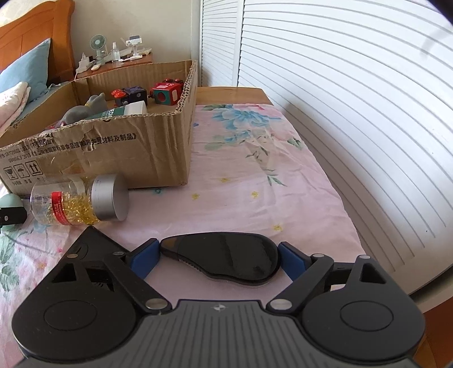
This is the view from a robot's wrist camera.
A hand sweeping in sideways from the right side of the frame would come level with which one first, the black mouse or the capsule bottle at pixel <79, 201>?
The black mouse.
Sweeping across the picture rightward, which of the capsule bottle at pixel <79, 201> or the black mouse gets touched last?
The black mouse.
